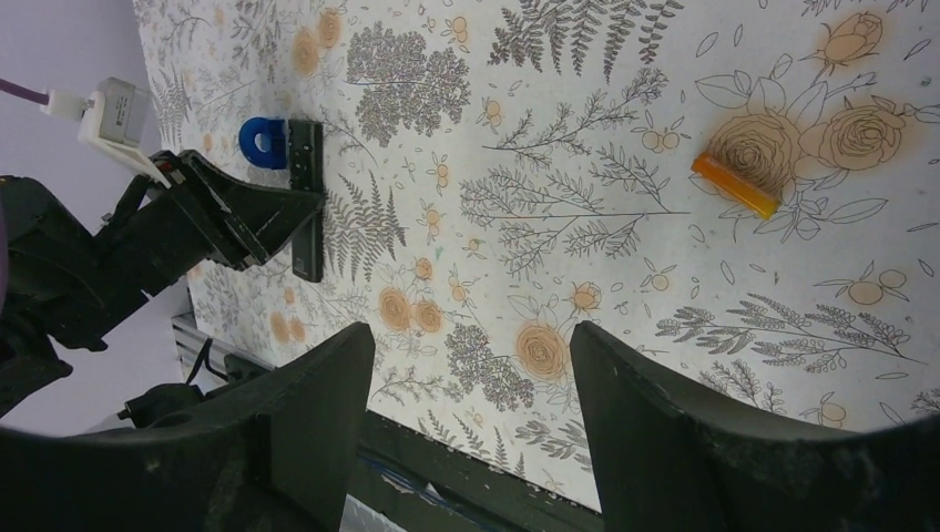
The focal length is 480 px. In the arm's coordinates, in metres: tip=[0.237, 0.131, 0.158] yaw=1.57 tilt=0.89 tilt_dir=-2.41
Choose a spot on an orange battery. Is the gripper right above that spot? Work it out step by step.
Orange battery: pixel (716, 172)
Spot straight below the gripper: (651, 247)
Gap right in the image ≈ 0.031 m
Gap up in the image ≈ 0.042 m
Image right, in the arm's axes = (cos(yaw), sin(yaw)) = (cos(1.57), sin(1.57)) = (0.001, 1.000)
Image up, in the arm's axes = (-sin(yaw), cos(yaw)) = (-1.000, 0.001)
Move = gap right * image right + gap up * image up = 0.031 * (0.001, 1.000) + 0.042 * (-1.000, 0.001) = (-0.042, 0.031) m
New position = tip + move = (0.237, 0.131) + (-0.042, 0.031) = (0.195, 0.162) m
Distance to move = sqrt((-0.042)^2 + 0.031^2) = 0.052 m
Lined up (within 0.02 m)? 0.052 >= 0.02, so no
